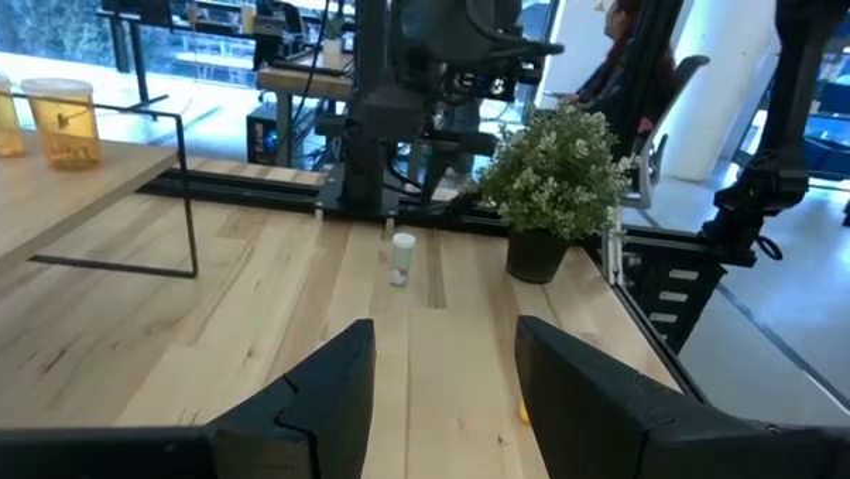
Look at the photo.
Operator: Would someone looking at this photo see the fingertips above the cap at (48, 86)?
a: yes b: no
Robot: b
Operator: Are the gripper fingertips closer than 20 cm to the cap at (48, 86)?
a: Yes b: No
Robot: b
